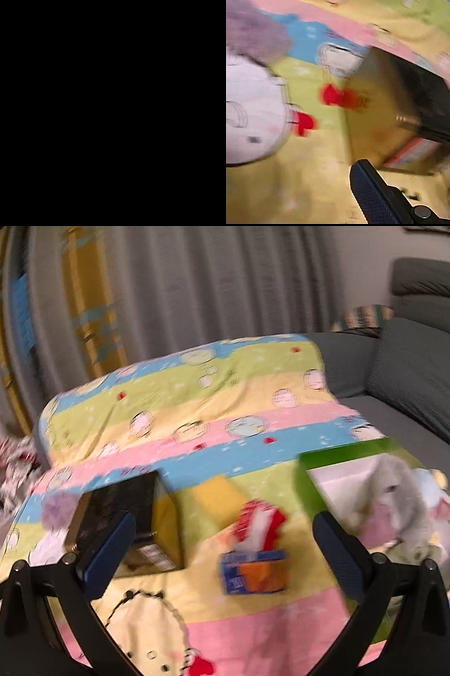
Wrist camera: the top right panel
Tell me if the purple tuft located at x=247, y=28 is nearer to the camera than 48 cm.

Yes

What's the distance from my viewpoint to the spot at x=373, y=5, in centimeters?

That's 59.8 cm.

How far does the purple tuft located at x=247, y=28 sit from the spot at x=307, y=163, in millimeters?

Somewhere around 171 mm.

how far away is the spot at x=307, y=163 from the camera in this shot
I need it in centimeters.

Maybe 24.2 cm.

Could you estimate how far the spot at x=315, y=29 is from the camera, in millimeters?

Roughly 421 mm.

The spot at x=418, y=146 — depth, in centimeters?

25.1 cm, roughly.

